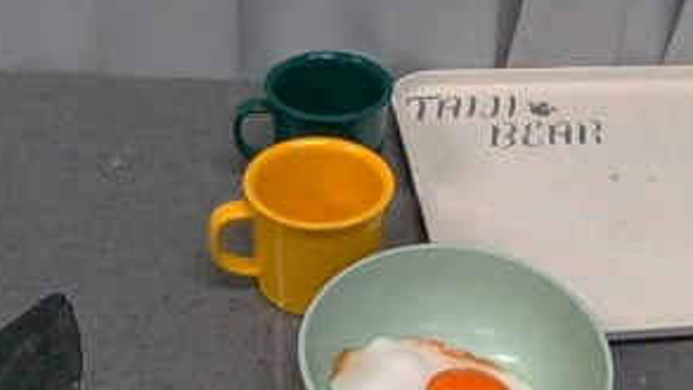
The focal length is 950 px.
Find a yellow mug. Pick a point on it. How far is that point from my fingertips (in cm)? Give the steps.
Where the fingertips would meet: pixel (474, 329), depth ≈ 10.2 cm
Yellow mug: pixel (315, 202), depth ≈ 51.2 cm
Ahead = object depth − fingertip depth = 51.2 − 10.2 = 41.0 cm
Right of the fingertips ≈ -4.5 cm
Down from the fingertips ≈ 0.5 cm
Distance = √(ahead² + right² + down²) = √(41.0² + (-4.5)² + 0.5²) = 41.2 cm
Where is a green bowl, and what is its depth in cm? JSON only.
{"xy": [471, 299], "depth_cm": 45.9}
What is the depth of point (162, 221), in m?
0.557
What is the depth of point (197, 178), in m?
0.597
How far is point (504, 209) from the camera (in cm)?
57.9
